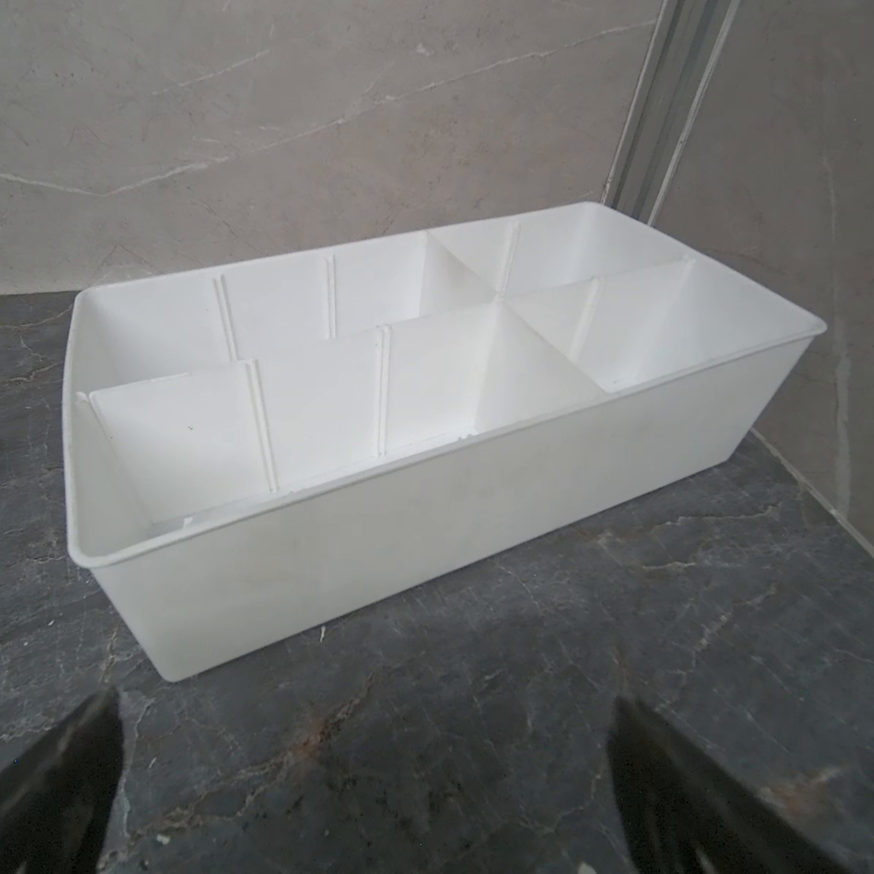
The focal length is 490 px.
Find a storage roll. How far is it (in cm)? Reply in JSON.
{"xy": [454, 544], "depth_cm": 20.8}
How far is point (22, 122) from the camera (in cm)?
35.7
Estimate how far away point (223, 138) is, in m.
0.38
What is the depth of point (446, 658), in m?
0.20
